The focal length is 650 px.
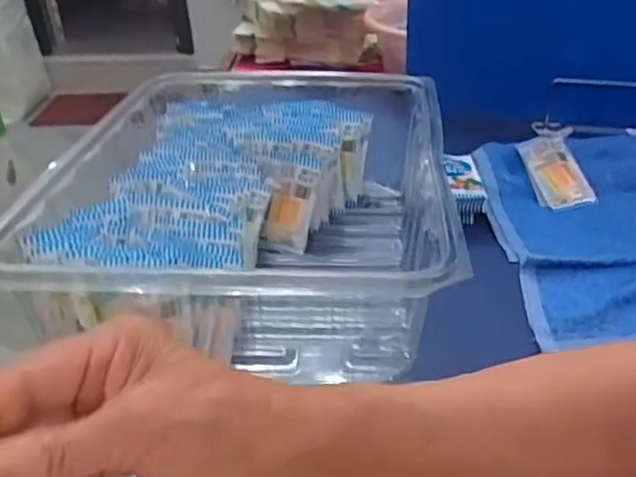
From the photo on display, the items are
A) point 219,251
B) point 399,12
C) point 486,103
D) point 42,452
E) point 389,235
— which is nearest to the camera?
point 42,452

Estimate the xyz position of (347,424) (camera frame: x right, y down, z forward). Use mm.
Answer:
(13, 80, 280)

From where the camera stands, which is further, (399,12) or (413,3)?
(399,12)

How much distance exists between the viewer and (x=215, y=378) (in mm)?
263

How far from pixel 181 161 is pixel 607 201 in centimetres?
49.9

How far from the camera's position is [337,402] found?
28.6cm

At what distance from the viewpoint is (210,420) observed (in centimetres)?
25.3

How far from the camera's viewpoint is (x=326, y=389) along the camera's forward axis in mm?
288

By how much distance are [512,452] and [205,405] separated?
14.8 centimetres

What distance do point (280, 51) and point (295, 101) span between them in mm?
580

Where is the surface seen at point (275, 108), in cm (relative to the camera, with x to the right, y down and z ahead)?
(-5.0, -15.8, 80.1)

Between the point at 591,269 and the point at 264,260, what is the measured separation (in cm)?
33.5

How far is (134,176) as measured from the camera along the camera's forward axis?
0.656m

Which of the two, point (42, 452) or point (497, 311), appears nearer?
point (42, 452)

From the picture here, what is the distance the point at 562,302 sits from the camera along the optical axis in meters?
0.604

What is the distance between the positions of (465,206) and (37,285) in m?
0.456

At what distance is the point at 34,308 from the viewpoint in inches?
19.96

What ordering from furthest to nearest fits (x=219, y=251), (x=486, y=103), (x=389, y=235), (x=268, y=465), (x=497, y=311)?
(x=486, y=103), (x=389, y=235), (x=497, y=311), (x=219, y=251), (x=268, y=465)

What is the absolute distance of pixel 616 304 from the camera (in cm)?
58.7

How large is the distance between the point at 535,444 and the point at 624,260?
414mm

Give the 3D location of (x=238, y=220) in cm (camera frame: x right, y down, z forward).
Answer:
(-7.5, -1.7, 62.7)

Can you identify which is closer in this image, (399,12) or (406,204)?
(406,204)

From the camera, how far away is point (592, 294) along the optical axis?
605 millimetres
